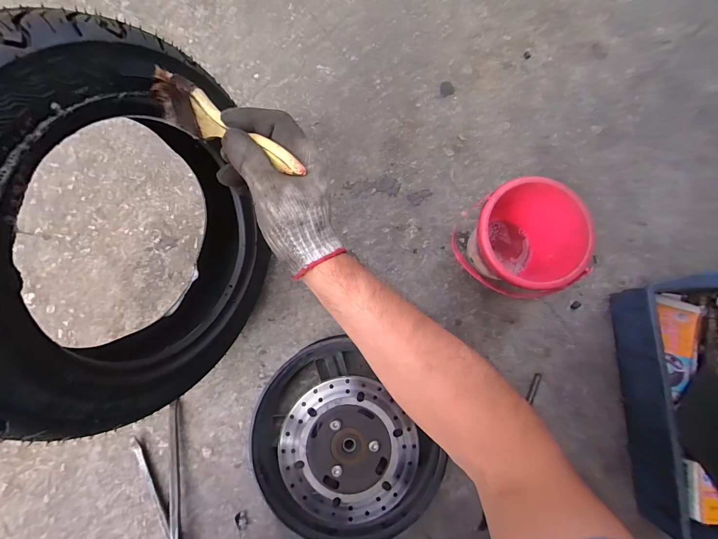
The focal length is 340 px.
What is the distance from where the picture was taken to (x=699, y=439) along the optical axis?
517mm

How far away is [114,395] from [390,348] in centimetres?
27.6

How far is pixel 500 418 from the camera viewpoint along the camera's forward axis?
10.19 inches

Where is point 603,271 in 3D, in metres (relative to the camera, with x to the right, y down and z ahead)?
(0.428, 0.003, 0.589)

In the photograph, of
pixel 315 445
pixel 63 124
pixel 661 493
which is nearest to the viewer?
pixel 63 124

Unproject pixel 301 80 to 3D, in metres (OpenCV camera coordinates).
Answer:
(-0.106, -0.346, 0.617)

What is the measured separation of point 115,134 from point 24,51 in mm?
447

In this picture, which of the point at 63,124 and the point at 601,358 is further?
the point at 601,358

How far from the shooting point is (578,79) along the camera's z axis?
0.638 meters

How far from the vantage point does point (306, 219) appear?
0.898 ft

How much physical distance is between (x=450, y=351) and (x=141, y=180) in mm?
593

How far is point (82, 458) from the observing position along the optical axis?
525 millimetres

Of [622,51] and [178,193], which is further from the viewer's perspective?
[622,51]

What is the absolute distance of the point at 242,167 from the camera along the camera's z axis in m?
0.271

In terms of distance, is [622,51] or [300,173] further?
[622,51]

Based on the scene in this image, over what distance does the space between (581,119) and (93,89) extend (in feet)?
2.395

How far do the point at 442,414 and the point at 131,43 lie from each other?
39.9 cm

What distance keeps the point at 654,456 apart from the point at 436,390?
1.579ft

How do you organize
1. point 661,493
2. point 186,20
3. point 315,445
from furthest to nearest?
point 186,20 → point 661,493 → point 315,445

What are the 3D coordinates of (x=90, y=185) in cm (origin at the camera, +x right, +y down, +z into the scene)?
(-46.4, -14.6, 58.3)

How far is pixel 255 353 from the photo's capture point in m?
0.547

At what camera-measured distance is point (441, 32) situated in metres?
0.633

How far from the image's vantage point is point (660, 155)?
2.059 ft
